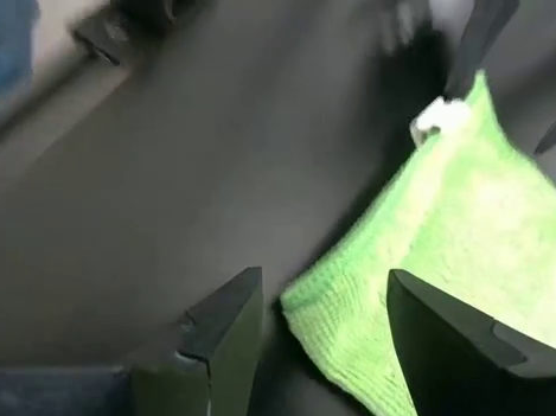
**Would the towel at (471, 223) be left of centre in a horizontally flipped copy of this image?**
yes

**If the towel at (471, 223) were pushed a little toward the right edge of the frame, would it get farther from the centre?**
yes

